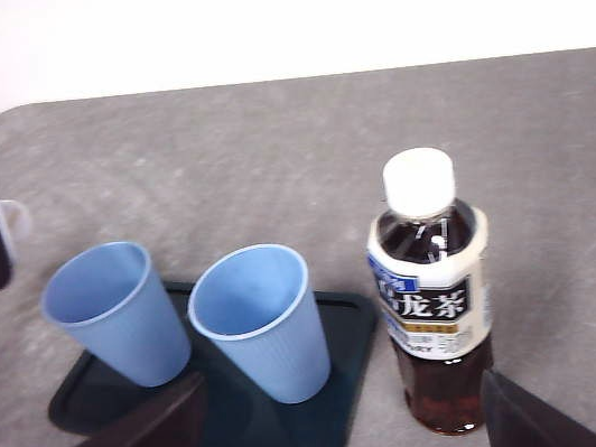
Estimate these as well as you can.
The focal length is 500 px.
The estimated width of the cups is 7.5 centimetres.
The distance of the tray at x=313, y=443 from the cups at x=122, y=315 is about 16.2 centimetres.
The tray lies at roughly 36.3 centimetres from the camera.
